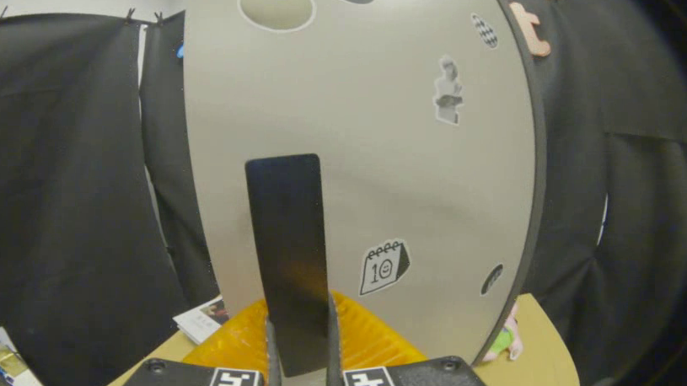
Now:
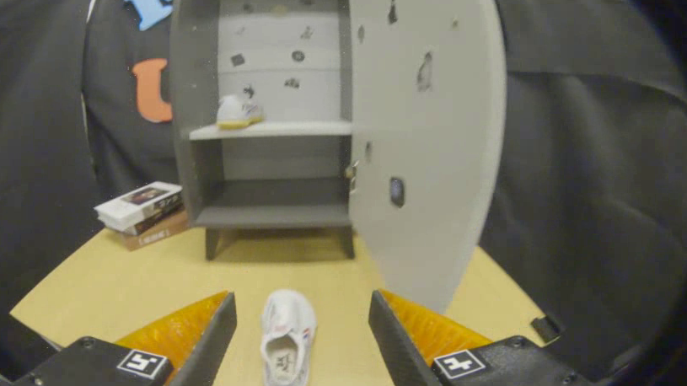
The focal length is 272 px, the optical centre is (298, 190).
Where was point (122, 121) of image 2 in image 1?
[188, 205]
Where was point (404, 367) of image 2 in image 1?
on the gripper
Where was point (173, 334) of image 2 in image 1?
on the gripper
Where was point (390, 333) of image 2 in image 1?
on the gripper
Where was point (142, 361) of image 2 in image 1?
on the gripper
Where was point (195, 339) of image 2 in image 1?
on the gripper
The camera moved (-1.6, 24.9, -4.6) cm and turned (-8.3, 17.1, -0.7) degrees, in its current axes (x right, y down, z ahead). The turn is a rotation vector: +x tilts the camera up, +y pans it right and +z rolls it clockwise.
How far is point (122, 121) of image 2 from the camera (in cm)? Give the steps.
In image 1: (188, 205)
Lens distortion: too large to triangulate
Depth ~ 90.7 cm
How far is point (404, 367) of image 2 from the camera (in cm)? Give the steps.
In image 1: it moves with the camera, so can't triangulate
Depth ~ 8.1 cm
